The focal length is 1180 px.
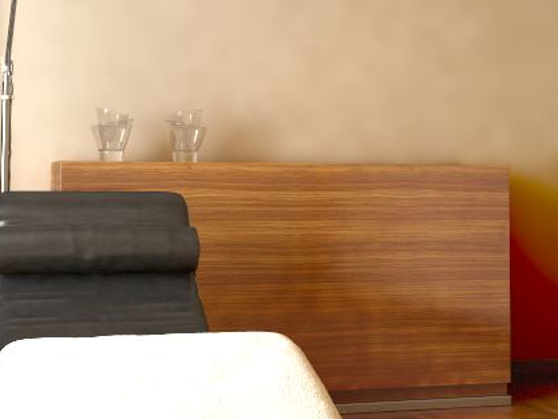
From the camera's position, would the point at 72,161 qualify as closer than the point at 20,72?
Yes

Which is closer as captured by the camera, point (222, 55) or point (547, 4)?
point (222, 55)

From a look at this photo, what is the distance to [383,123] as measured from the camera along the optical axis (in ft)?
15.7

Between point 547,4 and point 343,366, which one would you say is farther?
point 547,4

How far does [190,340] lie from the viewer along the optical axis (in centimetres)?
244

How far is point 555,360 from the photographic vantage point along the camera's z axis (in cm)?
503

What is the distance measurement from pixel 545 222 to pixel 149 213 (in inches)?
83.6

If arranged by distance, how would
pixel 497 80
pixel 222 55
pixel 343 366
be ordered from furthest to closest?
1. pixel 497 80
2. pixel 222 55
3. pixel 343 366

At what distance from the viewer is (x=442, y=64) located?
4.87 meters

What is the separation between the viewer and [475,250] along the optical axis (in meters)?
4.44

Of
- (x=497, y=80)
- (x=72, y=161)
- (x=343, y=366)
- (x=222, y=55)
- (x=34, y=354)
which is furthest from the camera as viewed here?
(x=497, y=80)

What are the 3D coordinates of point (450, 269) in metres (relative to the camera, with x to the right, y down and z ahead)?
(0.64, 0.22, 4.42)

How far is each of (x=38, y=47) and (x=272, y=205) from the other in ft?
3.55

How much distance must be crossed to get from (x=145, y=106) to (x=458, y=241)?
1.29 meters

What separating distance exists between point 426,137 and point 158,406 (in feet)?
9.42

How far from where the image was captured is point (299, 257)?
426cm

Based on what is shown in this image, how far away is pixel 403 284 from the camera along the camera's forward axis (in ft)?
14.3

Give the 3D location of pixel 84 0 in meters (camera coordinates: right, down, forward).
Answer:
(-0.74, -0.80, 4.46)

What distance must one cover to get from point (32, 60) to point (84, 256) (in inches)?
54.1

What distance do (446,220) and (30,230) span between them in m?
1.73

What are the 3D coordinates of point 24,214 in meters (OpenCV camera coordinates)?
(-0.73, 0.01, 3.42)

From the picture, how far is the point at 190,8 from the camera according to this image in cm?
457

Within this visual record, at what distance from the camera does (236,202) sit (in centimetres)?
419
